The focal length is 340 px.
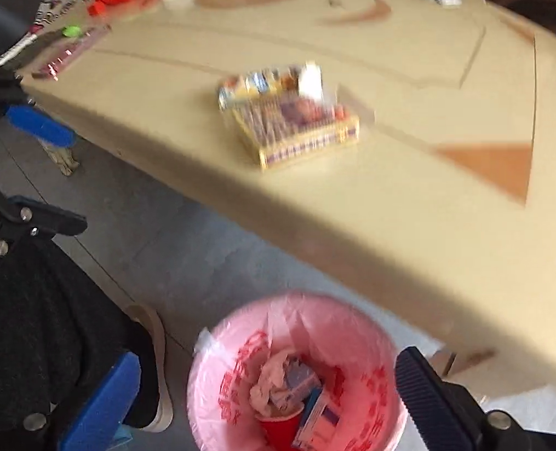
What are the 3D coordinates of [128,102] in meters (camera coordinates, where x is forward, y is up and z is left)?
(0.346, 0.147, 0.171)

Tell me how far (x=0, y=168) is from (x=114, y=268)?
0.945 meters

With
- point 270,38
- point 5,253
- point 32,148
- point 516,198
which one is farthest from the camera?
point 32,148

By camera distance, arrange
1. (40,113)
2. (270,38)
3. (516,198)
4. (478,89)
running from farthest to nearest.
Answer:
1. (270,38)
2. (478,89)
3. (516,198)
4. (40,113)

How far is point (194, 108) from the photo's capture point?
0.321 m

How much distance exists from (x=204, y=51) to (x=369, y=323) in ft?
1.327

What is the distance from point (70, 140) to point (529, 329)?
0.366m

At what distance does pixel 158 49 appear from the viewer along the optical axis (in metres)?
0.420

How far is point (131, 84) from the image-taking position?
37.0 centimetres

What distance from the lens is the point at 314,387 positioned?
51.7cm

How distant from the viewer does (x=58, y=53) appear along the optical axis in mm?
468

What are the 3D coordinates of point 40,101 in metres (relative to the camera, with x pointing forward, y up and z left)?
(0.440, 0.223, 0.396)

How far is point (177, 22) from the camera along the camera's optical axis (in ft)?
1.566

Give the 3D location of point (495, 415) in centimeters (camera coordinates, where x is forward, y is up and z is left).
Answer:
(6.5, -4.9, -5.9)

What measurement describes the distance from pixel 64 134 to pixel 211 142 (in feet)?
0.418

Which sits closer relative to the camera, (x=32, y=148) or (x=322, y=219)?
(x=322, y=219)

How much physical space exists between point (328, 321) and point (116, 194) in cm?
75.0

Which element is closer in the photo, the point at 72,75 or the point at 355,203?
the point at 355,203

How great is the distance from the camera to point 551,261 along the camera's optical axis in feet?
0.670

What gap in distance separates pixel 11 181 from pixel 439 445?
1476 mm

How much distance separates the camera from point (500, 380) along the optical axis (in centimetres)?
24.2

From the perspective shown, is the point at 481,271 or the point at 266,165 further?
the point at 266,165

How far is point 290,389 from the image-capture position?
0.498 m
